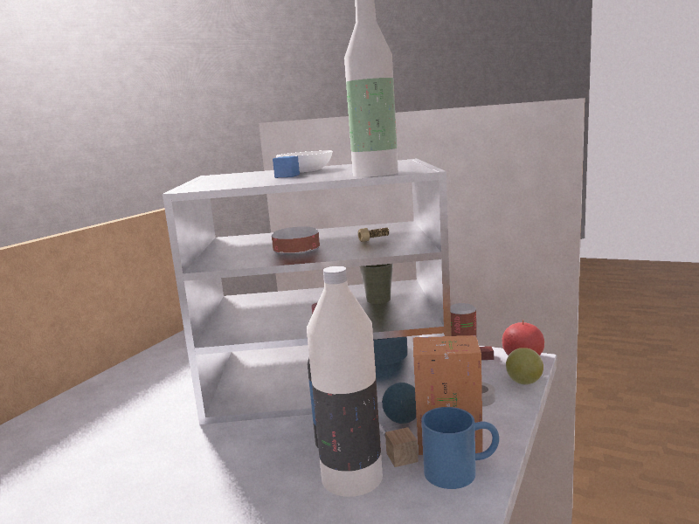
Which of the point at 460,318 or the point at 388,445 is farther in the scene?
the point at 460,318

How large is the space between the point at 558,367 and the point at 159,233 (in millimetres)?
1090

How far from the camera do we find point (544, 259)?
144.6 cm

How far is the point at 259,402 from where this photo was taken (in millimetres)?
1018

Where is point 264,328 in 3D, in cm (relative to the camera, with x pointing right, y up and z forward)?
(-15.3, -12.0, 100.9)

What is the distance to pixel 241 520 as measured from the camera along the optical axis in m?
0.737

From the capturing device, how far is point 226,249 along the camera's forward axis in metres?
1.067

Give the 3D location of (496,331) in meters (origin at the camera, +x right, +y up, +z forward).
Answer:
(0.409, -0.193, 1.555)

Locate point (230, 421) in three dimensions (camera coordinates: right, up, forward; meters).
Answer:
(-0.209, -0.280, 0.982)

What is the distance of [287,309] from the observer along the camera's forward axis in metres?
1.103

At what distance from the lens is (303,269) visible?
3.018 feet

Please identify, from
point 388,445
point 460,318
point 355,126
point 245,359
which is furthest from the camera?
point 245,359

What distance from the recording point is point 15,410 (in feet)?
3.468

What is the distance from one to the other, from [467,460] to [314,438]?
252mm

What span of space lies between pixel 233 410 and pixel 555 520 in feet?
3.710

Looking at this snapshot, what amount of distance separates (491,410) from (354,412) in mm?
325

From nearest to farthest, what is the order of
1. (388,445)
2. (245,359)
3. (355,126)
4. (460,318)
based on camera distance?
(388,445)
(355,126)
(460,318)
(245,359)

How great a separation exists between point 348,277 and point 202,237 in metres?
0.719

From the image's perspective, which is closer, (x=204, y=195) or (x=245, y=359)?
(x=204, y=195)

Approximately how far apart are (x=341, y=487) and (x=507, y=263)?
2.949 ft

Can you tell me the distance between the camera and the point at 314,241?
3.247ft

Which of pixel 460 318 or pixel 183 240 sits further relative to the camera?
pixel 460 318

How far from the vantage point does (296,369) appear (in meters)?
1.138
